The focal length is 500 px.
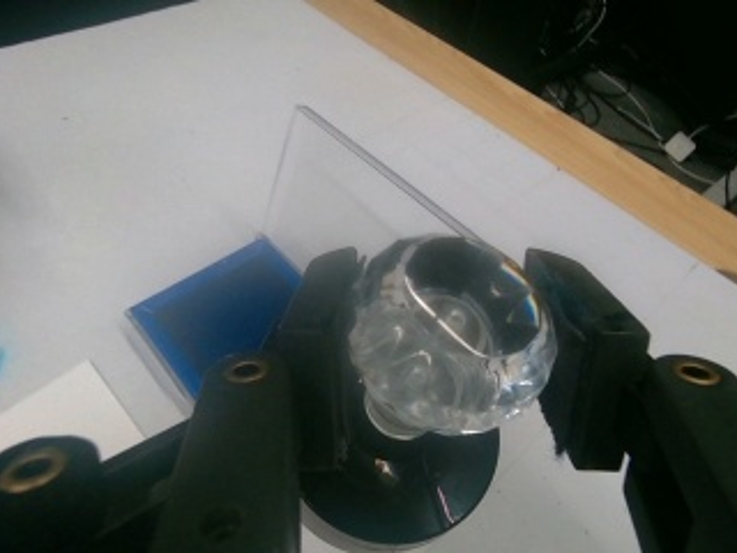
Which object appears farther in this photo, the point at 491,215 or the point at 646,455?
the point at 491,215

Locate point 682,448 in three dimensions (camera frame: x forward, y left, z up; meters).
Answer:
(0.056, -0.037, -0.020)

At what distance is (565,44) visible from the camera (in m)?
1.68

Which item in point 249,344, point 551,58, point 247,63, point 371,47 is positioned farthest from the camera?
point 551,58

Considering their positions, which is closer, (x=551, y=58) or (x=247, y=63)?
(x=247, y=63)

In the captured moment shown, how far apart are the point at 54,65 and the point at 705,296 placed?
531 millimetres

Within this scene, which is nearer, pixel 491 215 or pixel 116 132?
pixel 491 215

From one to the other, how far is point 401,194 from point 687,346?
201mm

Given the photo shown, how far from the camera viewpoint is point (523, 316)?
79 millimetres

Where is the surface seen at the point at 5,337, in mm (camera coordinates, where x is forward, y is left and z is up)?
(272, 189, -32)

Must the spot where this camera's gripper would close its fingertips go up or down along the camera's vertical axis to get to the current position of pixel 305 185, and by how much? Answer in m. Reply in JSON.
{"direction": "up", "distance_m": 0.055}

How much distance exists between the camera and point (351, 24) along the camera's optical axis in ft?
1.78

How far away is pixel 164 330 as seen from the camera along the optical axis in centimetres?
26.2

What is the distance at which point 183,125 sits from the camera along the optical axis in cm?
39.2

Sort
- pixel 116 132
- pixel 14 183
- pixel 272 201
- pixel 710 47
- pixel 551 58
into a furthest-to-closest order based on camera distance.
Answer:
pixel 551 58
pixel 710 47
pixel 116 132
pixel 14 183
pixel 272 201

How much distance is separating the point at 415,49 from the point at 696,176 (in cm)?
138.9

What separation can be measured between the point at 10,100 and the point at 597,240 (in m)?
0.45

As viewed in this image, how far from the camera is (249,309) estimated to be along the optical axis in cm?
27.2

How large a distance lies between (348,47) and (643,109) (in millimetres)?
1599

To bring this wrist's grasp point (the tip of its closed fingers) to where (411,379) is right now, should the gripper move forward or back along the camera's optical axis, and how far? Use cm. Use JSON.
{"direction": "back", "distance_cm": 3.5}

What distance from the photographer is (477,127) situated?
0.41m

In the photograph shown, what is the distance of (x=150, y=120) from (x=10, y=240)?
13.5 cm

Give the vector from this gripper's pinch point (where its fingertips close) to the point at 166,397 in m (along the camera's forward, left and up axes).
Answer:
(0.143, 0.116, -0.054)

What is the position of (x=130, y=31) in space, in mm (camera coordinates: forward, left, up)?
(472, 219, 226)

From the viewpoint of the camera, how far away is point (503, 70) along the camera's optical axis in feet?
5.10

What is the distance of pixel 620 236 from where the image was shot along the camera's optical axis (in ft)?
1.12

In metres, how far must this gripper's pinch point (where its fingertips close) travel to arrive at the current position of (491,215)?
0.25
